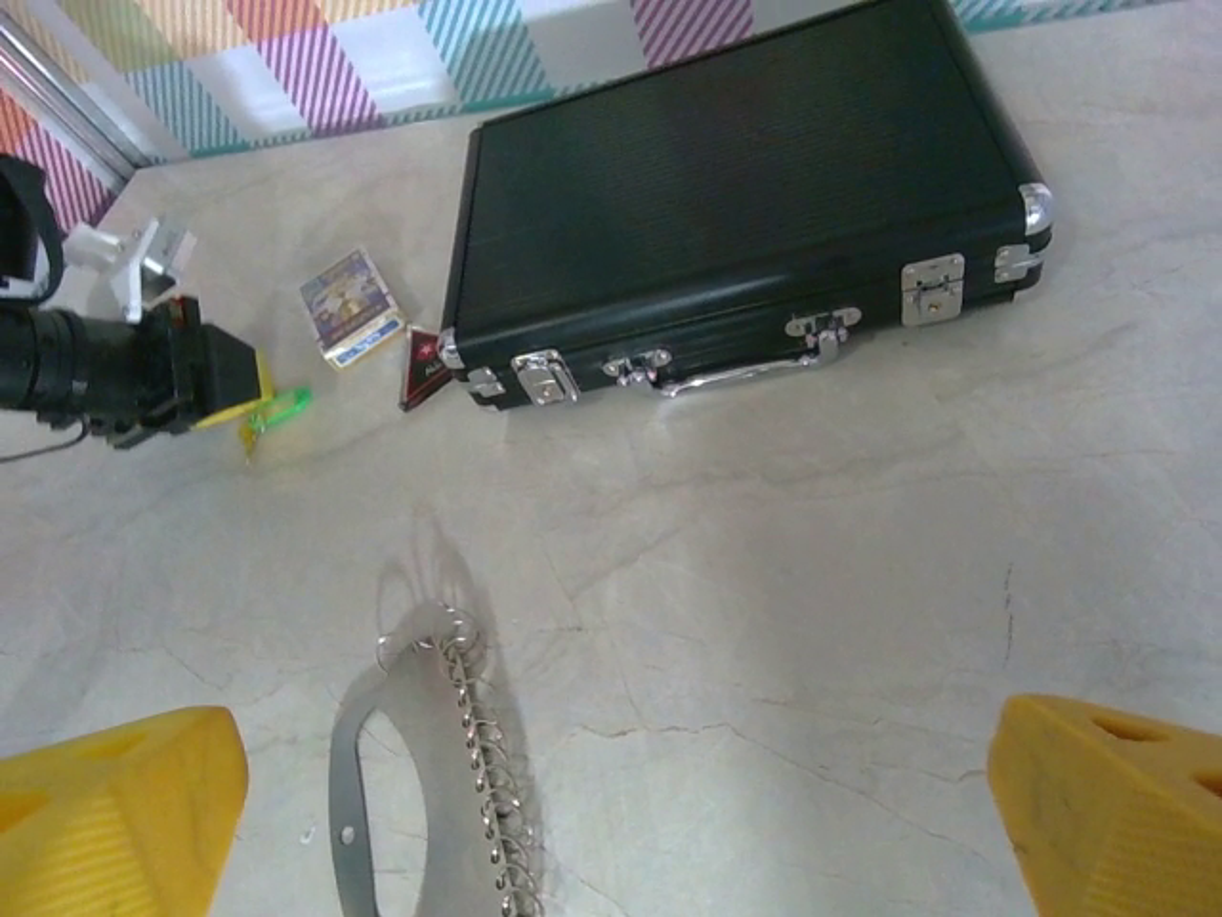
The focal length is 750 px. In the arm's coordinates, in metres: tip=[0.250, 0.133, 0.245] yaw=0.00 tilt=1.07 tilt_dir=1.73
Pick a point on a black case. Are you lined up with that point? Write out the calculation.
Black case: at (694, 224)
Going straight down, the gripper lands at: (797, 889)
Offset right in the image ≈ -0.002 m
Offset up in the image ≈ 0.287 m
Image right, in the arm's axes = (cos(yaw), sin(yaw)) = (cos(0.00), sin(0.00)) = (1.000, 0.000)
Image up, in the arm's axes = (-sin(yaw), cos(yaw)) = (0.000, 1.000)
Move = offset right × image right + offset up × image up = -0.002 × (1.000, 0.000) + 0.287 × (0.000, 1.000) = (-0.002, 0.287) m
Target = tip + move = (0.250, 0.133) + (-0.002, 0.287) = (0.248, 0.420) m
Distance to move = √((-0.002)² + 0.287²) = 0.287 m
Lined up (within 0.02 m)? 0.287 ≥ 0.02, so no
